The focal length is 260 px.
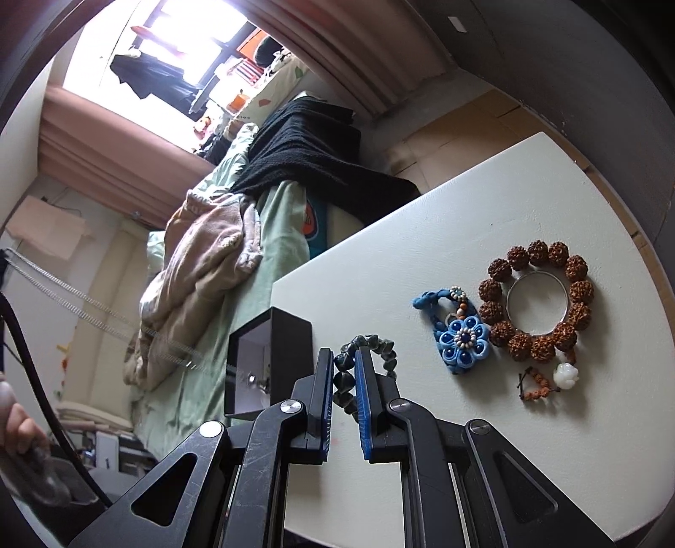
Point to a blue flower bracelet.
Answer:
[462, 337]

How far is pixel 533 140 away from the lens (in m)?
0.176

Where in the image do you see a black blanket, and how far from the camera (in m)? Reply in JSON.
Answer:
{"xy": [312, 156], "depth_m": 0.683}

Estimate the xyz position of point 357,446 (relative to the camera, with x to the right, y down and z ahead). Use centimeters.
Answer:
(1.4, 14.0, 20.3)

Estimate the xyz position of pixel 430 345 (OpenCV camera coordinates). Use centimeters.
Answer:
(7.2, 4.4, 19.9)

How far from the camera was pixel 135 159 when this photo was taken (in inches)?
50.16

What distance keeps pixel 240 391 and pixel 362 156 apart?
1.295 meters

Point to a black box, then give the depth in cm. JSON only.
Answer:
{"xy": [291, 337], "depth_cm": 27.5}

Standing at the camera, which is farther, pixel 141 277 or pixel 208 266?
pixel 141 277

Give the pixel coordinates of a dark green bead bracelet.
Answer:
[343, 382]

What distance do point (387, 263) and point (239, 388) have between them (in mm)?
234

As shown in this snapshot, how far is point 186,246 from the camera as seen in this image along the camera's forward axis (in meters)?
0.560

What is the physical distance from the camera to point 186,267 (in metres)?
0.550

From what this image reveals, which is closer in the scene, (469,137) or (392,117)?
(469,137)

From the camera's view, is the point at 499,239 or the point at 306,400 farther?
the point at 499,239

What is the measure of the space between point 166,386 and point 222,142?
153.6 centimetres

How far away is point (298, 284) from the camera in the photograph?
0.362 metres

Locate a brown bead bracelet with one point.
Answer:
[519,344]

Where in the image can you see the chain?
(104, 325)

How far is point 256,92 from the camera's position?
1.223m

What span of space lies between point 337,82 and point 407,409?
1.506 meters

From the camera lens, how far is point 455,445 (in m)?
0.060

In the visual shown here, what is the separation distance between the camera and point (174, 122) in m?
1.573
